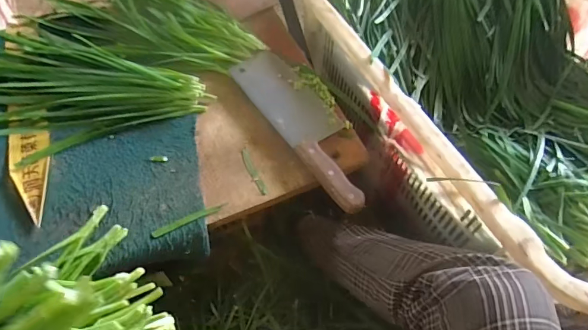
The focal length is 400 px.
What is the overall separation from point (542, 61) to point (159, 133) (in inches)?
26.46

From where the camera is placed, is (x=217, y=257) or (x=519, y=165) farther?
(x=217, y=257)

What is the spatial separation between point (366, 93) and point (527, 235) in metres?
0.309

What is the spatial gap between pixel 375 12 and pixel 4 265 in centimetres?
64.0

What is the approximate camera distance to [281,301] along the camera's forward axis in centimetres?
67.5

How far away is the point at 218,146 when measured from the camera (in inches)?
22.59

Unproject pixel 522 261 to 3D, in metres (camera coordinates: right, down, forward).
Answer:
(0.241, 0.102, 0.422)

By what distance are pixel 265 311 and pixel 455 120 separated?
0.460 meters

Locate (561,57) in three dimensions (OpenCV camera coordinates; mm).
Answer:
(483, -195, 723)

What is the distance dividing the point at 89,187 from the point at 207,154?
0.160 m

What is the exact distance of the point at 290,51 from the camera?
26.31 inches

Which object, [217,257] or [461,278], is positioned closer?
[461,278]

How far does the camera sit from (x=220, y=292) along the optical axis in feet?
2.331

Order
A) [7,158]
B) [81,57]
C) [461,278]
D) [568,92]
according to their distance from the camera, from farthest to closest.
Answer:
[568,92], [81,57], [7,158], [461,278]

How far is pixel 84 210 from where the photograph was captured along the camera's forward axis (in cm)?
51.7

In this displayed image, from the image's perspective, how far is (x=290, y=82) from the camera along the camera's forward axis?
61.2 centimetres

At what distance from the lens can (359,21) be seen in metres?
0.664

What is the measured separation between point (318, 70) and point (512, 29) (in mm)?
350

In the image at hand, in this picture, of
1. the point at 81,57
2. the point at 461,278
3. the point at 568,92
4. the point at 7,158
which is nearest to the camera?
the point at 461,278

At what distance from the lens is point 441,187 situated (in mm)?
552

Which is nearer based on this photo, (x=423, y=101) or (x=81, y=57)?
(x=81, y=57)

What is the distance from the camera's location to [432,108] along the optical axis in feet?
2.310

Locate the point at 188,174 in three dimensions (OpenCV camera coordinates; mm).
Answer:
(-144, 13, 548)
